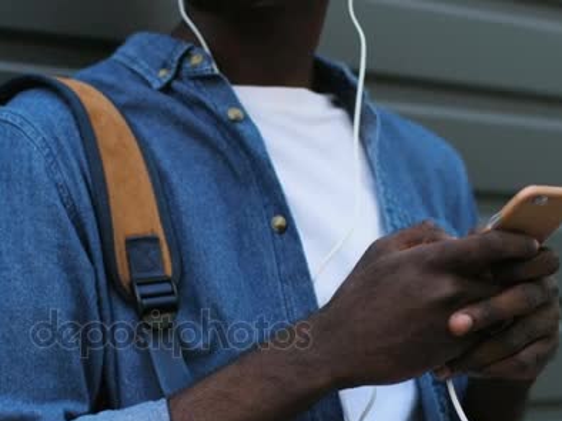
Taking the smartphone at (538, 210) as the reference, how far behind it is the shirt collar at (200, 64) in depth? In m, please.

0.238

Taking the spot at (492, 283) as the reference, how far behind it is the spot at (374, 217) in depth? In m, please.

0.245

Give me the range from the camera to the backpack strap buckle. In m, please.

1.084

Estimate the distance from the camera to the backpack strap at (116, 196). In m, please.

1.098

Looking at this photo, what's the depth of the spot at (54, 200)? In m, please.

1.072

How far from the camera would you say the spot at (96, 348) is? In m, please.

1.070

